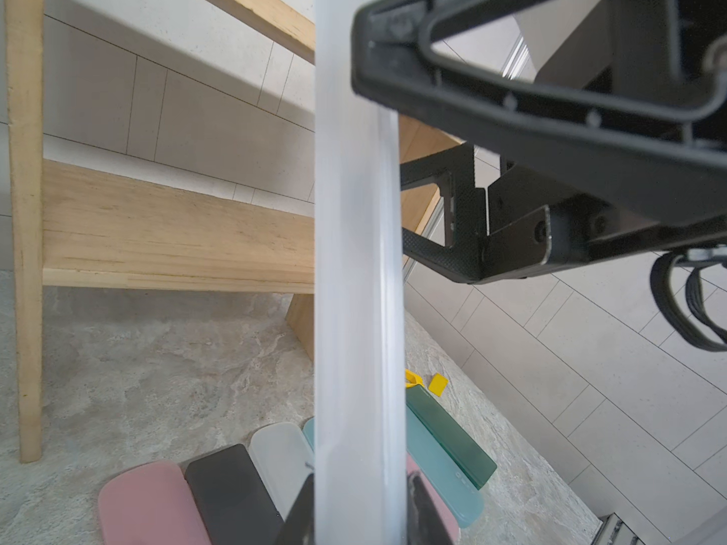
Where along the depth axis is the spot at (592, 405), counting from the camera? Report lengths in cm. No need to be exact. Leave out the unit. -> 70
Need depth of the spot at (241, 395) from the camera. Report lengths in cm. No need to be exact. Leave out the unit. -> 47
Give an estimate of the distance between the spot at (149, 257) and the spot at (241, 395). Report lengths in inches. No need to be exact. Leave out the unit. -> 10
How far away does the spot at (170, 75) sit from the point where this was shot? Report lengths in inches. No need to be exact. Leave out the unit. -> 20
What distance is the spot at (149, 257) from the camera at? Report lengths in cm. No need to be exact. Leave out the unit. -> 31
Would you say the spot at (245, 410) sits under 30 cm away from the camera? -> no
